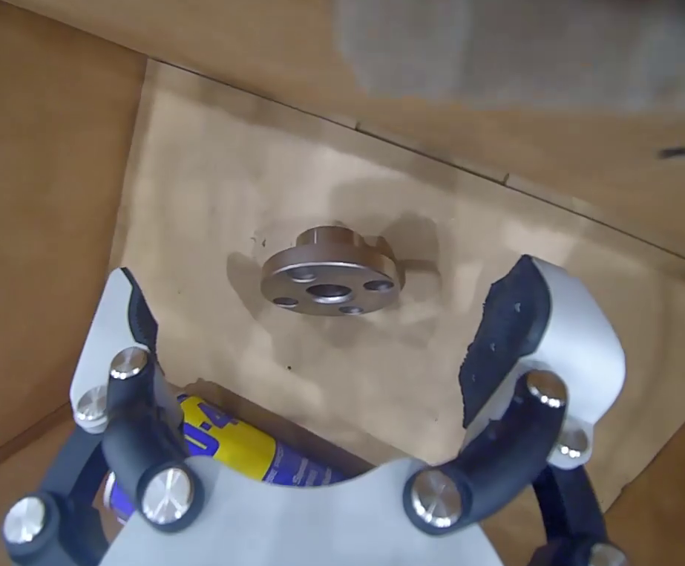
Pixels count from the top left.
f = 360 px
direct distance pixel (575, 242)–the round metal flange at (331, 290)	9.7 cm.
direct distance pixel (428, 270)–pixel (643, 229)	8.0 cm.
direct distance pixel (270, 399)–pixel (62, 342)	12.1 cm.
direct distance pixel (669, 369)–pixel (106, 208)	26.9 cm.
